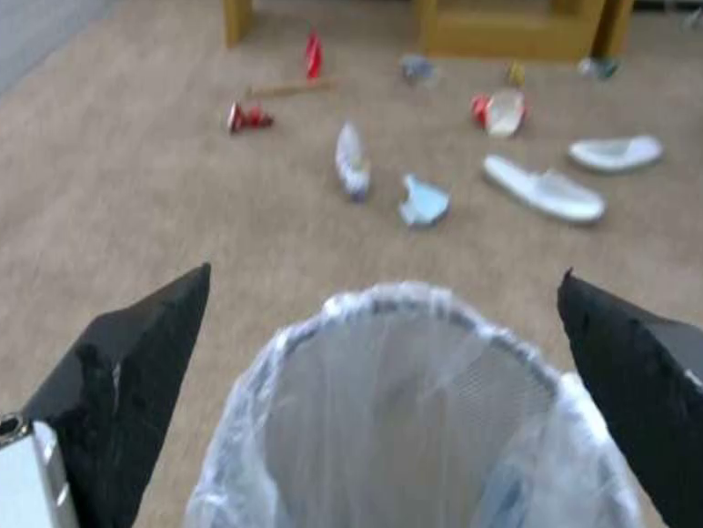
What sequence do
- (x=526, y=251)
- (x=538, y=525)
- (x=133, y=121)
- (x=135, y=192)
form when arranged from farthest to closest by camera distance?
(x=133, y=121), (x=135, y=192), (x=526, y=251), (x=538, y=525)

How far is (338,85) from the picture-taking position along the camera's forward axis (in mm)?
1333

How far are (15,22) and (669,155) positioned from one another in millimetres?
2145

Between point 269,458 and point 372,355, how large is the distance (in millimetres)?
97

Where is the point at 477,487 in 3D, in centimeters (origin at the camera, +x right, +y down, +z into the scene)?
(10.1, 13.5, 35.2)

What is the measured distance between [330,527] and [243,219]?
1.865 ft

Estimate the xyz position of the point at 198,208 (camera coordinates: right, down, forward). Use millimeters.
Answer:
(-304, -83, 894)

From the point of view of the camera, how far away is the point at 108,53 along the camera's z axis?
1.462 meters

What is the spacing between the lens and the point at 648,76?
1474 millimetres

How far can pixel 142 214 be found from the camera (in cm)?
87.4

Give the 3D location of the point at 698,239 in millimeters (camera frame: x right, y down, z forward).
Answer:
(685, -35, 874)

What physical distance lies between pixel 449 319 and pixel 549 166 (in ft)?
2.759

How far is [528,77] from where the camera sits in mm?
1425

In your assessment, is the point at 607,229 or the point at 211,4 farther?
the point at 211,4

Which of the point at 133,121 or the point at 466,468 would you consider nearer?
the point at 466,468

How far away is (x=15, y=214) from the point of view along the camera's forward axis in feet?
2.827

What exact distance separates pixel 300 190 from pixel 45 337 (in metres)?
0.496

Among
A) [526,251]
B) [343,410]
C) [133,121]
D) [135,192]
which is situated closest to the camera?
[343,410]

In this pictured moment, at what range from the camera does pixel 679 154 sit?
1114 millimetres

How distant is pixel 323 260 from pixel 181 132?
538mm

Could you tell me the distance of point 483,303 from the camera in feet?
2.422

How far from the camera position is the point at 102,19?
169.7cm

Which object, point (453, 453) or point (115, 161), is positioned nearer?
point (453, 453)
